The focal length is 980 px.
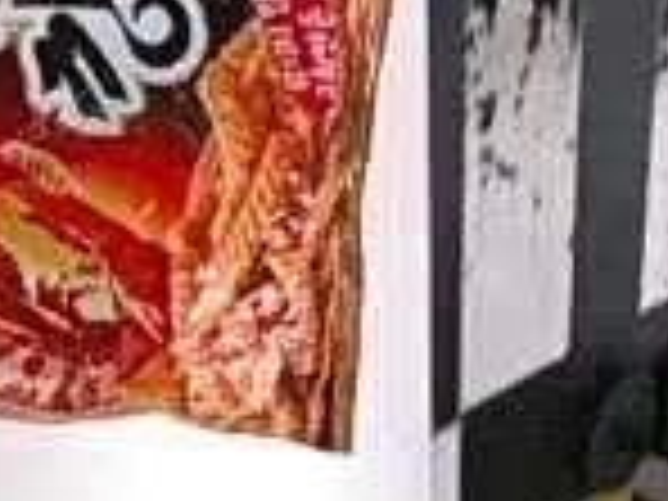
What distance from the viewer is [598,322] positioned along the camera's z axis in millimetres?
2458

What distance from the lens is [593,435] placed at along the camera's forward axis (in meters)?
2.503

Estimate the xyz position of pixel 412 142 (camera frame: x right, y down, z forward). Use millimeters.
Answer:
(51, -72, 650)

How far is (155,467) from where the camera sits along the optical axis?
556 millimetres

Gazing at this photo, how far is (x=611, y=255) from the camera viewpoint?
2.433m

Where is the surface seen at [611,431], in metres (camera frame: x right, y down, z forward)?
(0.689, 0.449, 2.549)

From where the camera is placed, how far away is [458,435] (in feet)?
6.970

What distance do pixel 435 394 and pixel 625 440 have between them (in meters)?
0.772

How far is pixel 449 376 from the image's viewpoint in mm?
2059

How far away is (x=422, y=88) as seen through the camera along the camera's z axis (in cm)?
64.3

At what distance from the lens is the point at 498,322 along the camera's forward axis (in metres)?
2.151

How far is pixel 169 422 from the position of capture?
557 mm

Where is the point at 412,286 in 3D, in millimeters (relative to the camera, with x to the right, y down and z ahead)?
(52, 24, 682)
